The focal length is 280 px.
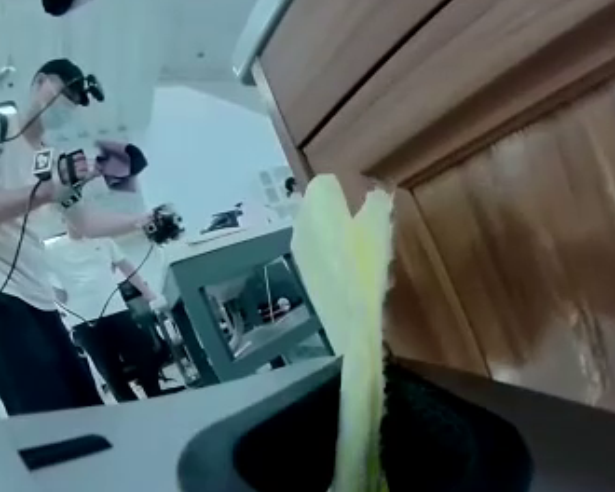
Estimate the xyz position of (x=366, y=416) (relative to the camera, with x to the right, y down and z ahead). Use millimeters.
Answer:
(19, 61, 92)

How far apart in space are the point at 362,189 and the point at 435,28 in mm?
75

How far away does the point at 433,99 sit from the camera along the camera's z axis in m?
0.085

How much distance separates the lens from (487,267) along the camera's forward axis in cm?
9.4

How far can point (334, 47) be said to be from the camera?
11.2cm

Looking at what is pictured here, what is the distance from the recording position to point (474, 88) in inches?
2.85

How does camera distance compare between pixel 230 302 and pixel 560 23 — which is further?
pixel 230 302

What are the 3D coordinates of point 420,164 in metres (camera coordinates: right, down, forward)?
(0.043, -0.031, 0.100)

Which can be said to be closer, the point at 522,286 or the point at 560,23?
the point at 560,23

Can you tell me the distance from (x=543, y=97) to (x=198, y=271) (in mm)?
817

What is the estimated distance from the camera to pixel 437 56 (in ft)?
0.256

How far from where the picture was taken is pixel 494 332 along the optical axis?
0.320 ft

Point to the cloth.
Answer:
(347, 353)

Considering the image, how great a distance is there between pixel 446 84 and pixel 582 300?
0.295 ft

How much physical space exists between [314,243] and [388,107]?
63 mm

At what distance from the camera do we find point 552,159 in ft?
0.206

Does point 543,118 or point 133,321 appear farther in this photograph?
point 133,321

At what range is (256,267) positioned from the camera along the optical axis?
87.2 cm
